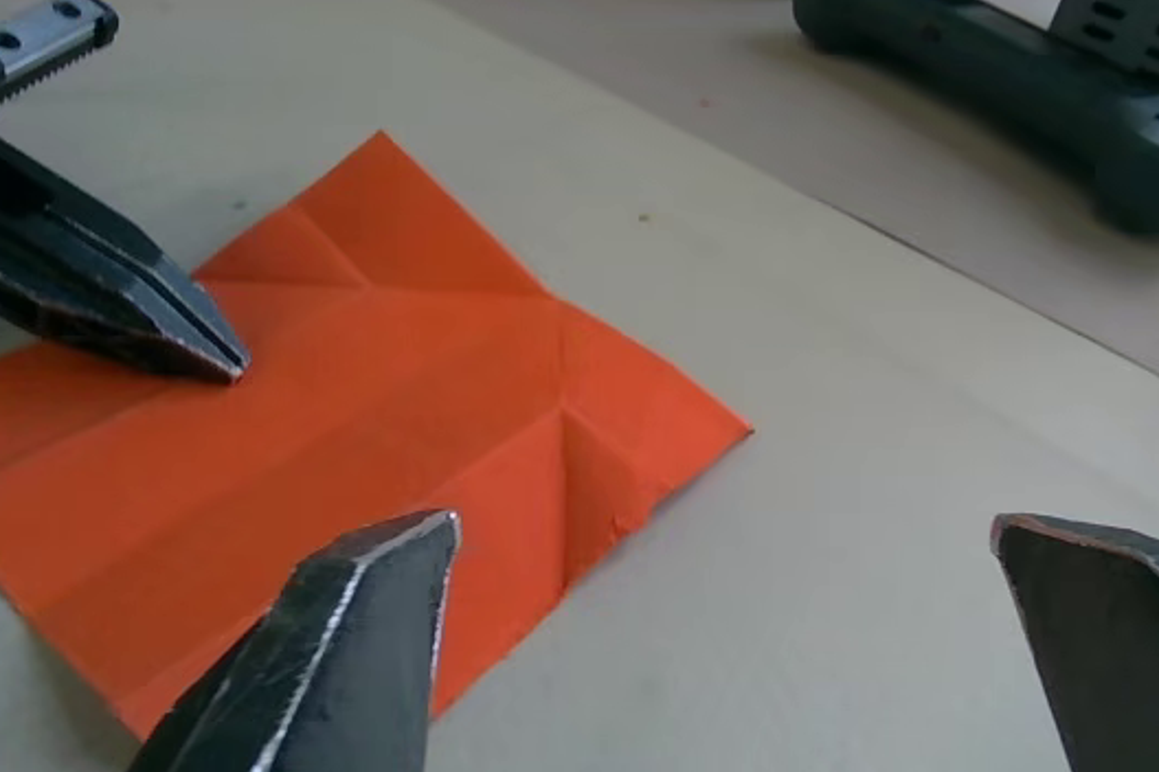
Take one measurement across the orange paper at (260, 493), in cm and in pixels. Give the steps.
Real size ~ 14.0 cm
Opposite edges: (72, 665), (515, 261)
Size in the image = sqrt((515 - 72)**2 + (665 - 261)**2) = 600 px
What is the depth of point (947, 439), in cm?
22.1
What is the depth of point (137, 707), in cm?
14.9
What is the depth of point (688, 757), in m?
0.153
